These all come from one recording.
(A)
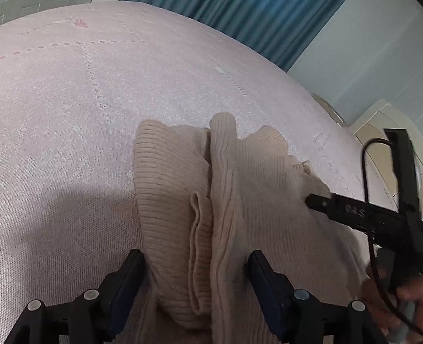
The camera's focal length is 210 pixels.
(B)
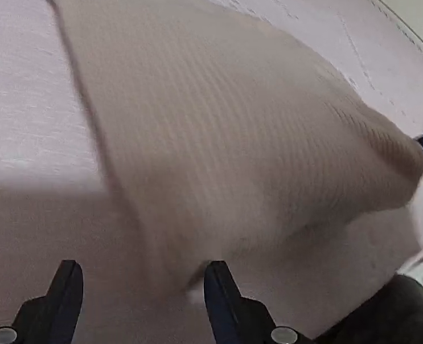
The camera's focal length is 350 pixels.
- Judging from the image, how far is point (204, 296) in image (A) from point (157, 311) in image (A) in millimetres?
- About 28 mm, straight-line.
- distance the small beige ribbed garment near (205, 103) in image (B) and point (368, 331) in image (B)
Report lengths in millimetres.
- 228 mm or so.
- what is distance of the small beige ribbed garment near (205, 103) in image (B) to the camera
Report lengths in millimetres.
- Somewhere near 183 mm.
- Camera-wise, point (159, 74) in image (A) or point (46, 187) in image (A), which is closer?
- Closer: point (46, 187) in image (A)
